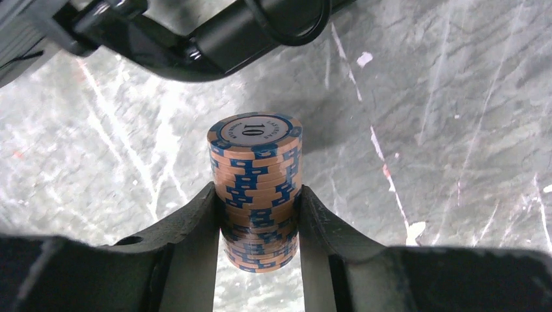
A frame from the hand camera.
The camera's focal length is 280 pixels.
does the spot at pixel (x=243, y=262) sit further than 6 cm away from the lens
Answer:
yep
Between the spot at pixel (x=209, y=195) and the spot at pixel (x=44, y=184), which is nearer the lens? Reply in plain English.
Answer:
The spot at pixel (x=209, y=195).
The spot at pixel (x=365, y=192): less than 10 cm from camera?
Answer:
nope
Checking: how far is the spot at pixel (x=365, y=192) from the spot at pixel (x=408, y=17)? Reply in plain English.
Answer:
Best guess: 10.2 cm.
